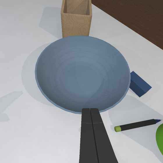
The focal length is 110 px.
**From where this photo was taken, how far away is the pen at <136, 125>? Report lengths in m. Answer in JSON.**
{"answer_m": 0.215}

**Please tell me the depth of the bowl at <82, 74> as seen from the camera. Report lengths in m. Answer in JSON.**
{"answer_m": 0.270}

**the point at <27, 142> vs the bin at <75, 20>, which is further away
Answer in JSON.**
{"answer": "bin at <75, 20>"}

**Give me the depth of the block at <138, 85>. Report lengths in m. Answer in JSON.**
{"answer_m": 0.243}

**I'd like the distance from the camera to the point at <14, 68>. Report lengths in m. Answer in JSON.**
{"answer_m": 0.267}

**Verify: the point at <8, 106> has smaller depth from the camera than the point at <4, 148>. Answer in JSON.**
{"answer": false}

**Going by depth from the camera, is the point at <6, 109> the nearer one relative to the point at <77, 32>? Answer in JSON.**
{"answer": true}

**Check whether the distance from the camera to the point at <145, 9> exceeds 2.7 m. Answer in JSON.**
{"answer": false}

